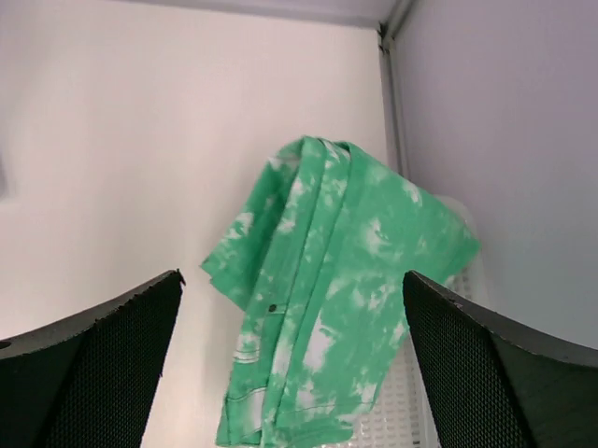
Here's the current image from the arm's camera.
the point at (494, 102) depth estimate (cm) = 39.1
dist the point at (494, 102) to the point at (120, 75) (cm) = 48.7
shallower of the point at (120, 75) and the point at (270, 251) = point at (270, 251)
